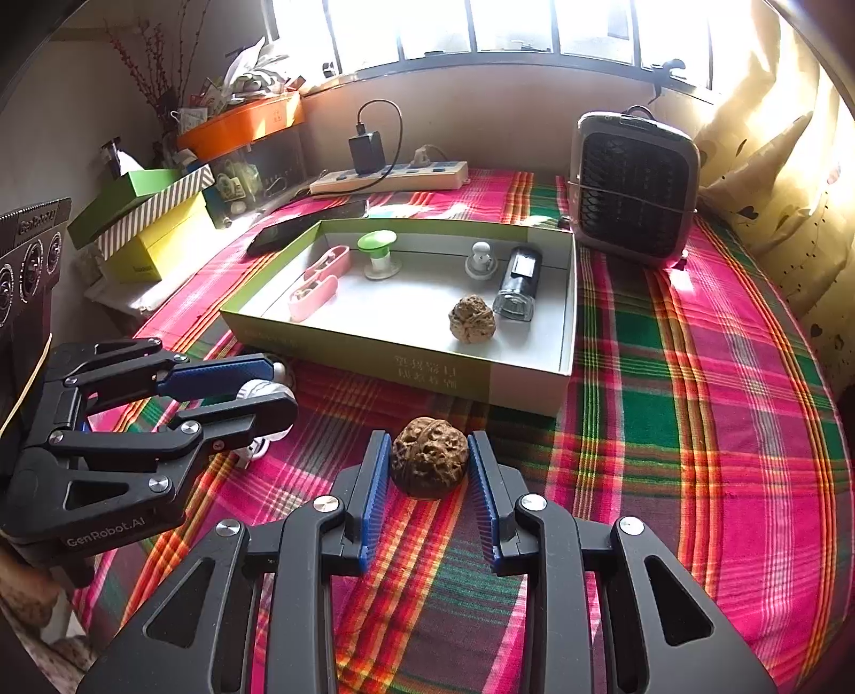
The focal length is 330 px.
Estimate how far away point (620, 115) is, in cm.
17.9
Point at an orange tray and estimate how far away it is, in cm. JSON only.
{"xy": [245, 124], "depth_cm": 40.6}
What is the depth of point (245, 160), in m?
0.470
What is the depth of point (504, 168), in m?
0.500
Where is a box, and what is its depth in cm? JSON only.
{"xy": [414, 348], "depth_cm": 16.1}
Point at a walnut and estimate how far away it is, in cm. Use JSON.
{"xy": [428, 461], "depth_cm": 10.3}
